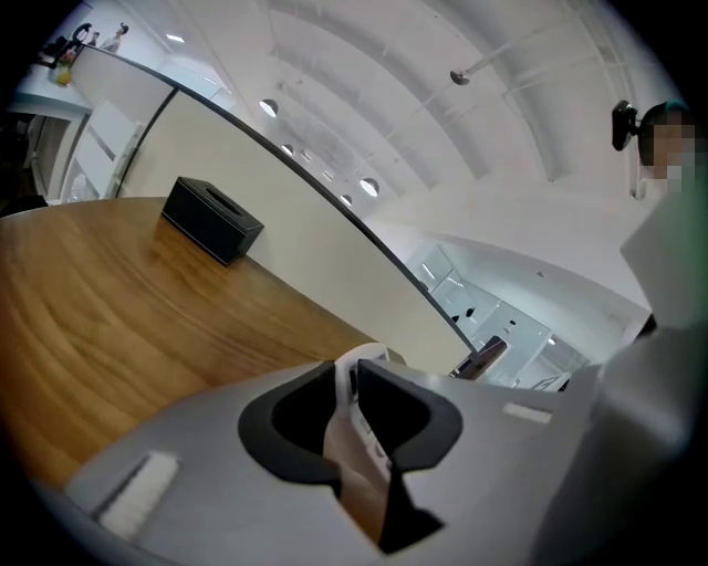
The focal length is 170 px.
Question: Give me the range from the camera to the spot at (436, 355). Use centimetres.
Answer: 78.6

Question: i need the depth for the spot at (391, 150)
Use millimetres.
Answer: 3344

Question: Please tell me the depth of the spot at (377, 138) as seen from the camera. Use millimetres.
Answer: 3210

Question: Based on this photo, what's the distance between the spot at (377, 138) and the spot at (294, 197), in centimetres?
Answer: 429.3

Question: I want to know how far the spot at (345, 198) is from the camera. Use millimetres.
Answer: 5038

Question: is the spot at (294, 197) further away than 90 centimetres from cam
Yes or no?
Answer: No

